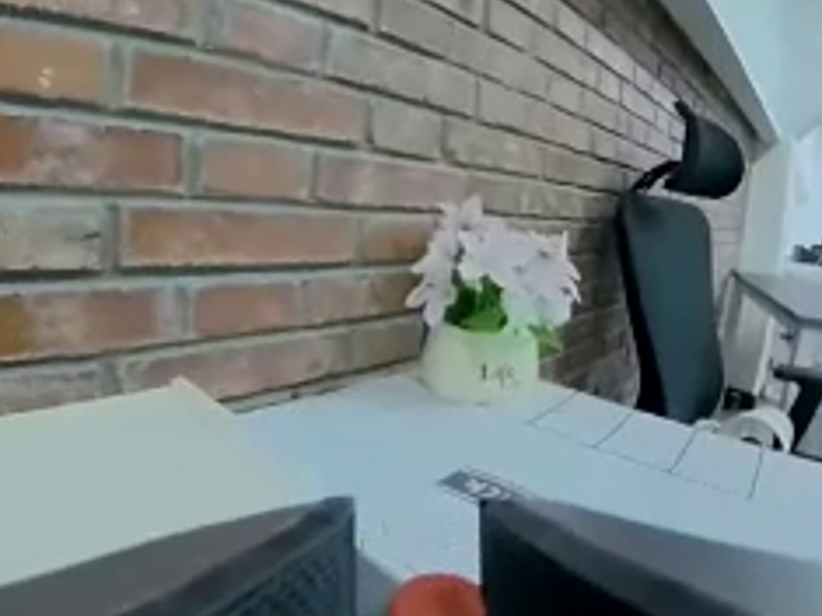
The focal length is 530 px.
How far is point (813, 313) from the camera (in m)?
1.260
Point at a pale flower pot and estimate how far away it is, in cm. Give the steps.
Location: (466, 365)
Edge pixels: (421, 364), (536, 364)
Span in pixels = 536 - 421 = 115 px
Physical span ~ 12.1 cm
Depth = focal length * physical span / span in pixels = 530 * 12.1 / 115 = 55.8 cm
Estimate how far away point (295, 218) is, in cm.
47.6
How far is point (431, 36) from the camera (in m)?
0.578
